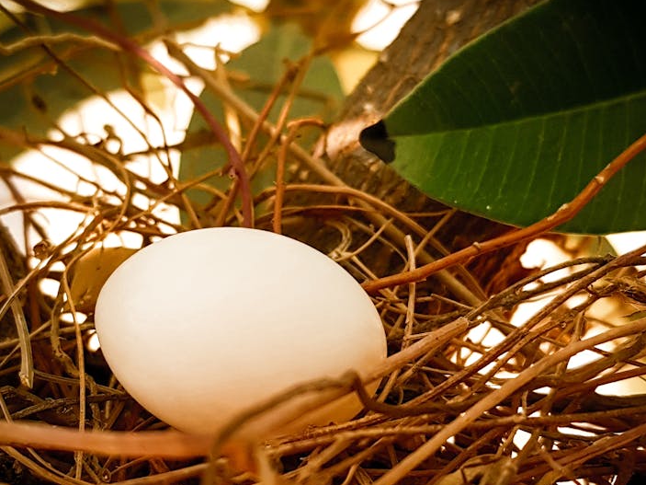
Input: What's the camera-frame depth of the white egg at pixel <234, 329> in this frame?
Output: 9.5 cm
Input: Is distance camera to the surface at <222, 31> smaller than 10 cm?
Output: Nope
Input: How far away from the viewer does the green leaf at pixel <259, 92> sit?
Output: 15.9 cm
